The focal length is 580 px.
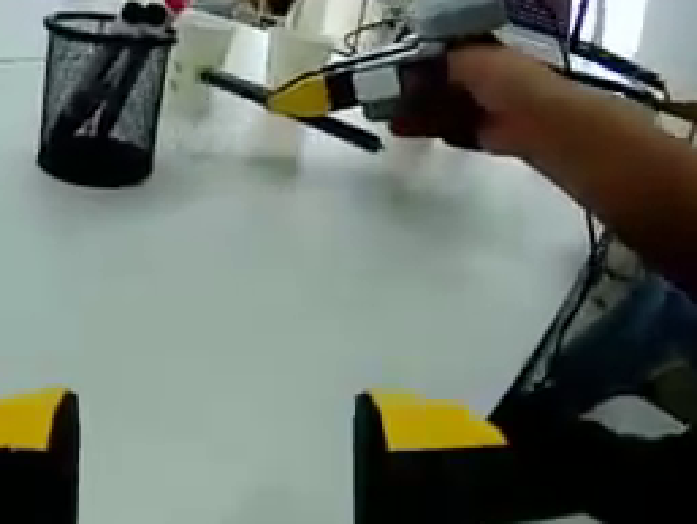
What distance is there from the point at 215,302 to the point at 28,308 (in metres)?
0.089

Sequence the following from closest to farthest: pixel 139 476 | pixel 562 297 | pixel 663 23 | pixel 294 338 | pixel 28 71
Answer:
pixel 139 476
pixel 294 338
pixel 562 297
pixel 28 71
pixel 663 23

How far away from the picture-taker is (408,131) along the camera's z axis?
1.388ft

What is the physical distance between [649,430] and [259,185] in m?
0.370

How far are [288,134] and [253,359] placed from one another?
0.327 metres

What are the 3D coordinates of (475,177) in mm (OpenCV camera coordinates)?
(128, -78, 560)

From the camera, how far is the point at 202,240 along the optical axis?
12.52 inches

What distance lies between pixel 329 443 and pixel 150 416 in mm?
68

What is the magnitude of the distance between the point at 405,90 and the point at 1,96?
0.346m

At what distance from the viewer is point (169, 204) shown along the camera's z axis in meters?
0.343

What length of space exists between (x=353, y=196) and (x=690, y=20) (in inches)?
186.62

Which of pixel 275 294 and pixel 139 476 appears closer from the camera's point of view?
pixel 139 476

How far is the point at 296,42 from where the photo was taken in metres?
0.525

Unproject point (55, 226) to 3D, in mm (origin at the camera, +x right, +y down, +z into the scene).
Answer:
(-157, -16, 282)

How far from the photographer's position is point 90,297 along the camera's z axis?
0.244m

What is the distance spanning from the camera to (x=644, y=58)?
408.4cm

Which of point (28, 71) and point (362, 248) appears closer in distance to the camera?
point (362, 248)

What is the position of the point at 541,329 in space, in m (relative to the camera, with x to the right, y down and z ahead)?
(0.117, 0.044, 0.334)

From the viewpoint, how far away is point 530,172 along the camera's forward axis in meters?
0.634

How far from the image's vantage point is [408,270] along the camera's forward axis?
0.356m

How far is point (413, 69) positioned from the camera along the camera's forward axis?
373 millimetres

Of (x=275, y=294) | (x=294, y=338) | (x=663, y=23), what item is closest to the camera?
(x=294, y=338)

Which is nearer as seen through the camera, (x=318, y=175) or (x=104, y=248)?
(x=104, y=248)
